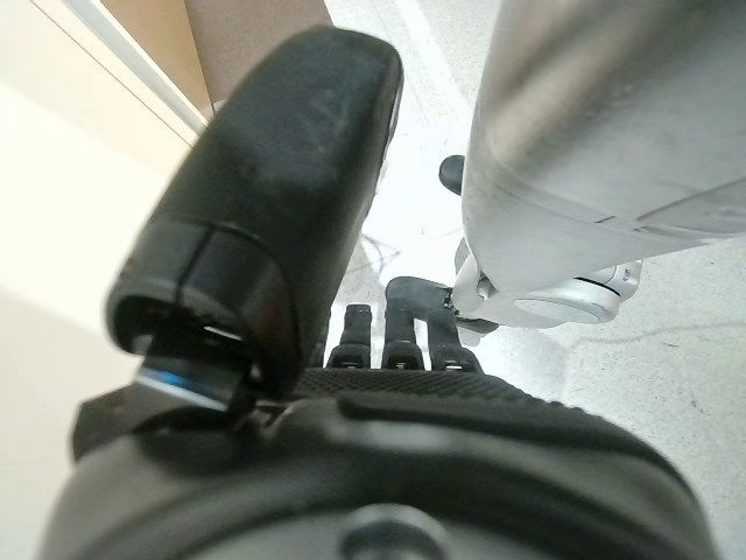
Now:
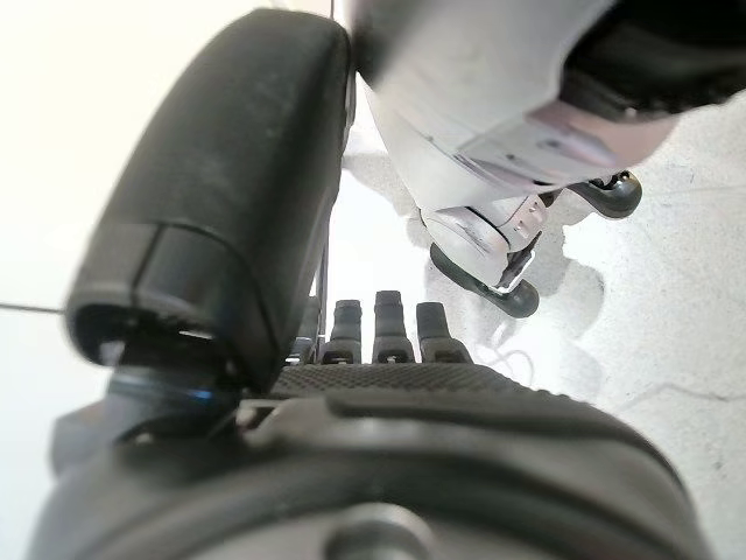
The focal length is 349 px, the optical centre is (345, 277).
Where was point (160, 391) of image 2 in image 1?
moved
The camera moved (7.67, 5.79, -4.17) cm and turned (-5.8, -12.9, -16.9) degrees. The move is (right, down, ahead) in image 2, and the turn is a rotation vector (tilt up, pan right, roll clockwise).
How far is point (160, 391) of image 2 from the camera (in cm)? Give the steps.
Match in image 1: it moved, so can't triangulate
Estimated depth ≈ 5.3 cm
